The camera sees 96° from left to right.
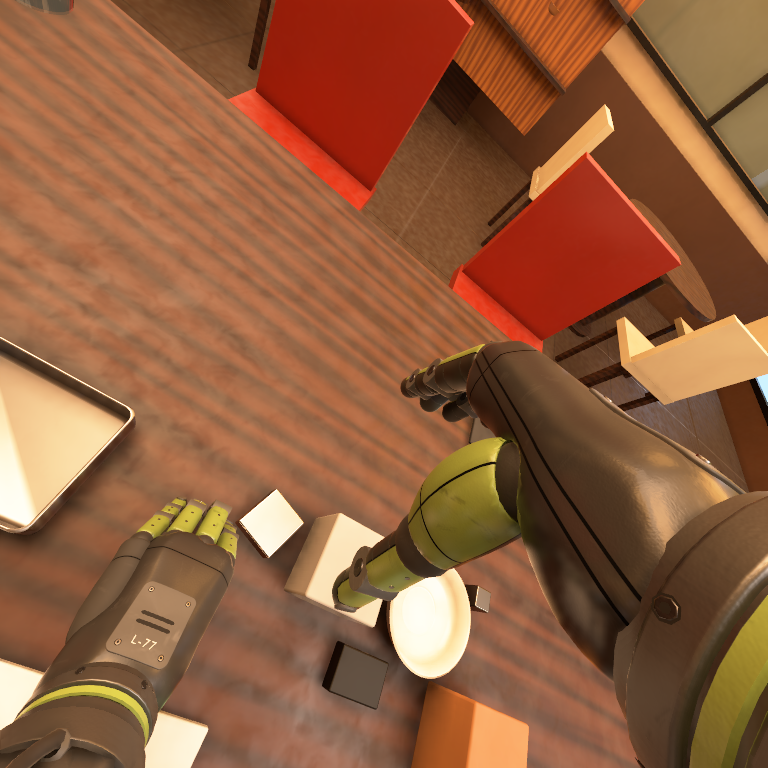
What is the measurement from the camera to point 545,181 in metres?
2.16

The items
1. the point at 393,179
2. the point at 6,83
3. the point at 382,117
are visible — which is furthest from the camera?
the point at 393,179

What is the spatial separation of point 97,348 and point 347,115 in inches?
42.33

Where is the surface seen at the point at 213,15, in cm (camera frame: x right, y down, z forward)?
(-97.3, -210.4, 196.5)

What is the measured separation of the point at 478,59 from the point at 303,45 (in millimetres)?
2436

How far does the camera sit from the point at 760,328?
2.65m

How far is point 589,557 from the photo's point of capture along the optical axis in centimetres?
6.4

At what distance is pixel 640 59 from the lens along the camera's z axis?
2.95 m

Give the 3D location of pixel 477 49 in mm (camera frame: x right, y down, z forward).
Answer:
(702, -2512, 2584)

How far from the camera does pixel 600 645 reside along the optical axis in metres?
0.06

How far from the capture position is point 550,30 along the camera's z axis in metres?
2.40

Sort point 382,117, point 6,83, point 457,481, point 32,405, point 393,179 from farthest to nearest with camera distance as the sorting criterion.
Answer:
point 393,179 → point 382,117 → point 6,83 → point 32,405 → point 457,481

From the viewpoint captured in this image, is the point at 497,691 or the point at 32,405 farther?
the point at 497,691

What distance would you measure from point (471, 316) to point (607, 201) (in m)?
0.66

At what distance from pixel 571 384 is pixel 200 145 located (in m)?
0.67

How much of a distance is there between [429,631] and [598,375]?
2107mm

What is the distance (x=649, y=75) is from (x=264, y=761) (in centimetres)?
472.7

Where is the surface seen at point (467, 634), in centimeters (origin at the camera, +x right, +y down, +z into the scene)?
(10.1, 30.4, 41.8)

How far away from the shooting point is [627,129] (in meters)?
3.25

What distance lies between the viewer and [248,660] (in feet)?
1.08

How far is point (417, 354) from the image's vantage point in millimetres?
613

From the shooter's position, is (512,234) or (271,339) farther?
(512,234)

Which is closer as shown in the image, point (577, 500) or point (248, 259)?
point (577, 500)
